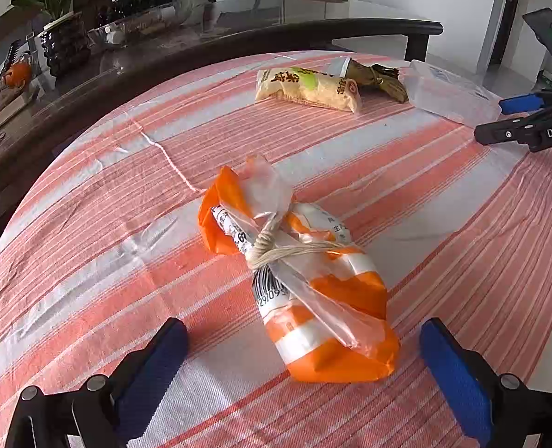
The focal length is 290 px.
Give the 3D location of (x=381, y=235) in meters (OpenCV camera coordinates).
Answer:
(0.053, 0.005, 0.138)

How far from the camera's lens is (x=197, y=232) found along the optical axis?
14.6 centimetres

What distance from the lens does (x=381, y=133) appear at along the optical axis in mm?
199

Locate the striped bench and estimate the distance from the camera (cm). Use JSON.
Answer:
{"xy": [513, 270], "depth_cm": 11.6}

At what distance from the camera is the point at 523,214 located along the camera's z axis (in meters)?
0.142

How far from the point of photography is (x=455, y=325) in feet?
0.336

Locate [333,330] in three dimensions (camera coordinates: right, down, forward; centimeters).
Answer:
(1.7, 3.1, 7.8)

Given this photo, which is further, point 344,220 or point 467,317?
point 344,220

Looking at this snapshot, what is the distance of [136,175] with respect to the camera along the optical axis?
0.184 m

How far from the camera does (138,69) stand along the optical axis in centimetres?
28.3

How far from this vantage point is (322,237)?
0.102 metres

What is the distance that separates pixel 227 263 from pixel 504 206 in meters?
0.181

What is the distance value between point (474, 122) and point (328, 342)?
0.250 m

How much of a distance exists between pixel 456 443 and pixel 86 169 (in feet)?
0.969

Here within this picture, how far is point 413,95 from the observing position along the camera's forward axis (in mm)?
211

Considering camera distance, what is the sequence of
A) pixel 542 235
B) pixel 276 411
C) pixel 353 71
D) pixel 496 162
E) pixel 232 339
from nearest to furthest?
pixel 276 411, pixel 232 339, pixel 542 235, pixel 496 162, pixel 353 71

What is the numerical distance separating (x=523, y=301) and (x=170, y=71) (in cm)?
40.5

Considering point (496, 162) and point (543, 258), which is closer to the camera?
point (543, 258)
